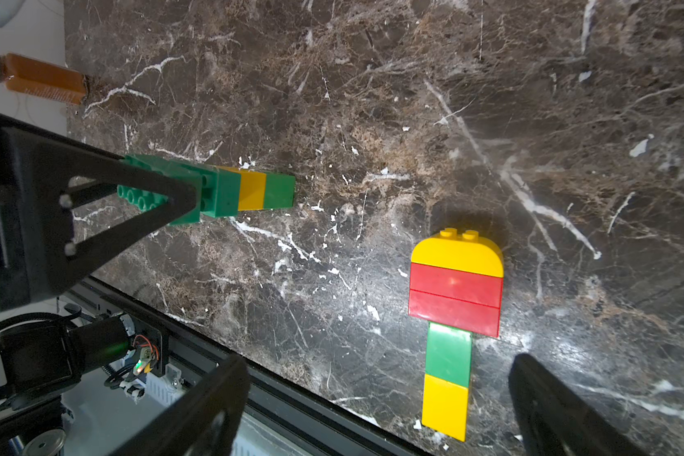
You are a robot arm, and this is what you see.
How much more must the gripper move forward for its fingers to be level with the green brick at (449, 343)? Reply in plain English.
Along the gripper's pointing direction, the green brick at (449, 343) lies ahead of the fingertips by 75 mm.

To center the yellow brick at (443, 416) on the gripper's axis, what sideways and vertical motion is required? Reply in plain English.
To line the gripper up with the yellow brick at (443, 416) in its own frame, it should move 47 mm to the right and 126 mm down.

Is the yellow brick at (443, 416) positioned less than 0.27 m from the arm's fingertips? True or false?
True.

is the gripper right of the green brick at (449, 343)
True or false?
False.

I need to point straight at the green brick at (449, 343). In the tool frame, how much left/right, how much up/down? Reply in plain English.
Aligning the claw with the green brick at (449, 343) in the gripper frame takes 49 mm to the right and 78 mm down.

